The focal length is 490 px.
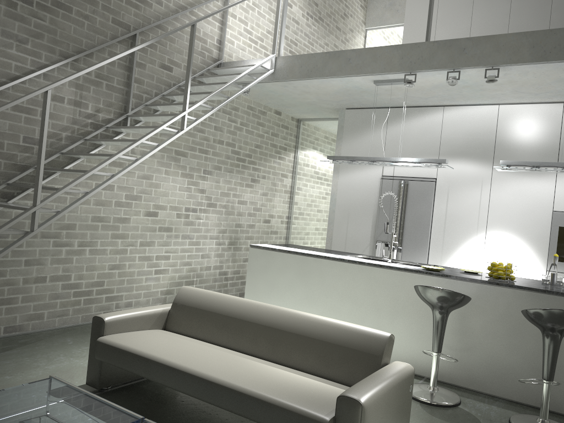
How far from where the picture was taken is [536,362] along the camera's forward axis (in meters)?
4.02

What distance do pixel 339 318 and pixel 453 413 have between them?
1.52 meters

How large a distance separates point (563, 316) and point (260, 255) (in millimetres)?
3102

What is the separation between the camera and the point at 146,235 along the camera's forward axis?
5.77m

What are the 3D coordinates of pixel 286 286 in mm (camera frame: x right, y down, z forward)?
(45, 818, 5352)

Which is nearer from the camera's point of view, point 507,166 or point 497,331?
point 497,331

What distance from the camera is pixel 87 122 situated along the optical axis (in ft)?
16.4

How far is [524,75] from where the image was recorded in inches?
192

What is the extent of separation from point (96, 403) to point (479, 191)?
16.7 feet

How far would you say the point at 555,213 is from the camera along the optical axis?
5658mm

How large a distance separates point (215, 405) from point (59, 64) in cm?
354

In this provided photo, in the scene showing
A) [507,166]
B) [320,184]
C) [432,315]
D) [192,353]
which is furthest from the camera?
[320,184]

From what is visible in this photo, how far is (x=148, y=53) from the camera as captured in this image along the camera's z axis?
18.2ft

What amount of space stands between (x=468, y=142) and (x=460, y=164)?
30 centimetres

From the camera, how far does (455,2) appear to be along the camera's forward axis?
8.52 metres

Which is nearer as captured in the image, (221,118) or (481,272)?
(481,272)

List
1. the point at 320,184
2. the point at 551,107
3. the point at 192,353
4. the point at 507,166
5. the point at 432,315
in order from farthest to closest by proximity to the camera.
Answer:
the point at 320,184 > the point at 551,107 > the point at 507,166 > the point at 432,315 > the point at 192,353

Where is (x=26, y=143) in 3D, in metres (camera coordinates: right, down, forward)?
(-2.34, -0.62, 4.48)

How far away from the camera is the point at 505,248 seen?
233 inches

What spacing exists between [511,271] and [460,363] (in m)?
0.94

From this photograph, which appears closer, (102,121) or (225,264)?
(102,121)

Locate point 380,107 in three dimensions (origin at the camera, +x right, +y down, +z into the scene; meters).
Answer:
(1.40, -1.47, 6.93)

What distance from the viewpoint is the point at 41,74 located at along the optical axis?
4.54m
